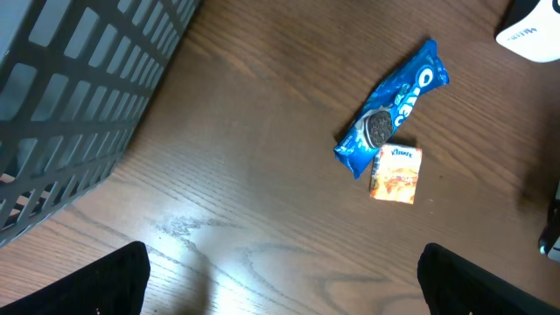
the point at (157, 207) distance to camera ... 35.8 cm
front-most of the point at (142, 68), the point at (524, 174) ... the point at (142, 68)
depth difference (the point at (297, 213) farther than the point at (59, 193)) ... 16.1 cm
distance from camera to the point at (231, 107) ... 35.7 cm
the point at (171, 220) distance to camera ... 36.1 cm
